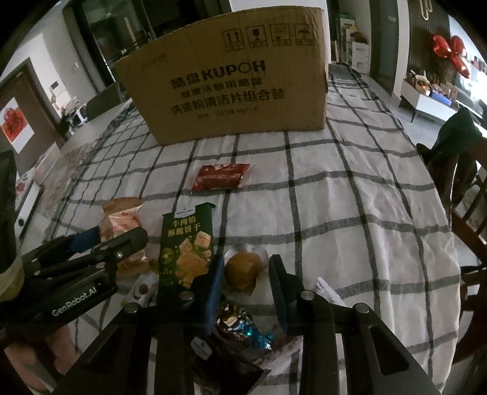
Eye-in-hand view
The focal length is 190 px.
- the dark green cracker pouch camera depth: 143 millimeters
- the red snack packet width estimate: 23 millimeters
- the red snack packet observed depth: 168 millimeters
